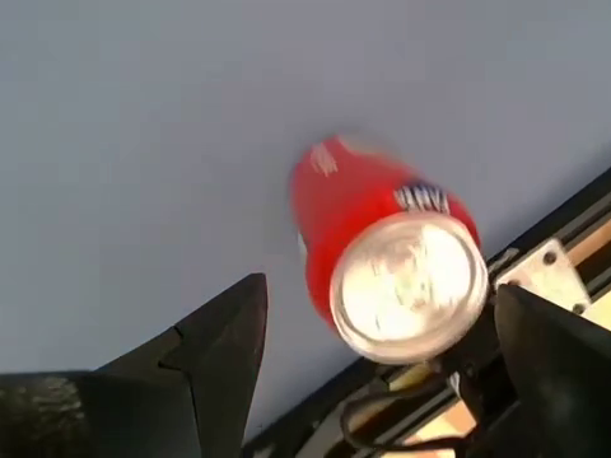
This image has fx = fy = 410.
**Depth reading at the surface at (323, 73) in cm? A rough figure will do.**
The depth is 21 centimeters.

**Depth reading at the red strawberry soda can near (385, 260) in cm? A rough figure will do.**
The depth is 12 centimeters.

**Depth reading at the surface at (222, 258) in cm? A rough figure will do.**
The depth is 24 centimeters.

**Depth reading at the surface at (561, 271) in cm? A rough figure will do.**
The depth is 23 centimeters.

**Depth reading at the surface at (550, 297) in cm? A rough figure will do.**
The depth is 23 centimeters.

**Depth reading at the surface at (479, 425) in cm? A rough figure will do.**
The depth is 18 centimeters.

